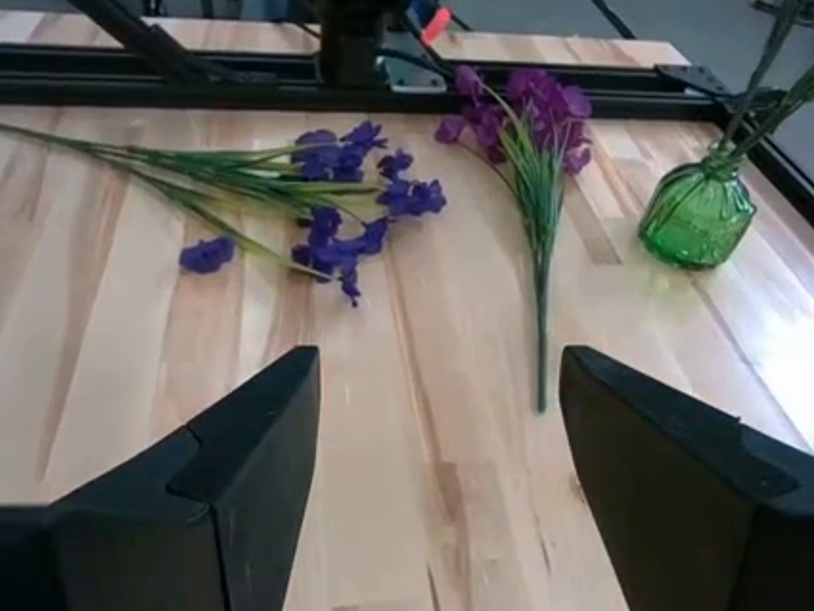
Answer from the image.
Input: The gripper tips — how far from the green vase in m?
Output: 0.379 m
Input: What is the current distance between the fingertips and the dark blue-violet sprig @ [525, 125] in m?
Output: 0.431 m
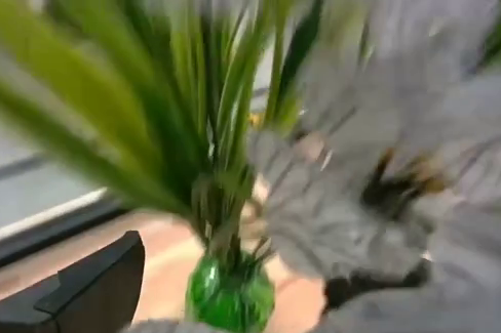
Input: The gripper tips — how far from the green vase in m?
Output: 0.115 m
